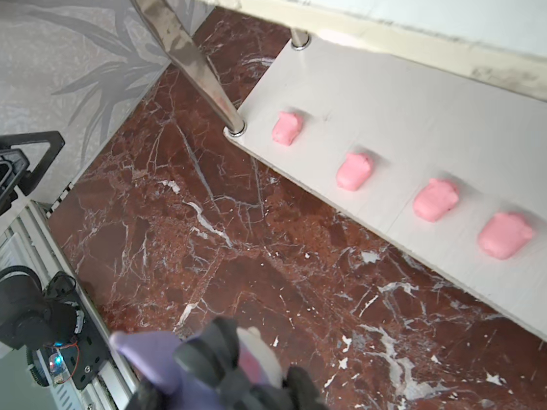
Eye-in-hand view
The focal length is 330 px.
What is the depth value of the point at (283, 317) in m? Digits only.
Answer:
0.450
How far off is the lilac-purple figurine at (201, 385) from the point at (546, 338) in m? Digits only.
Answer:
0.355
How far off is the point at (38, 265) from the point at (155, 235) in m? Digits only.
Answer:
0.280
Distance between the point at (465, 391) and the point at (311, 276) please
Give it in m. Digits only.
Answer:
0.186
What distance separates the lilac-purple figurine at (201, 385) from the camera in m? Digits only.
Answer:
0.079
